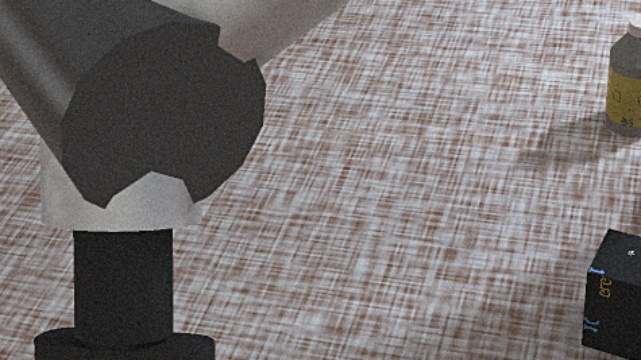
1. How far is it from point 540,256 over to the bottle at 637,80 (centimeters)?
23.9cm
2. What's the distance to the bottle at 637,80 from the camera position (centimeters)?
119.5cm
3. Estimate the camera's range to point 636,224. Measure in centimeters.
113.4cm
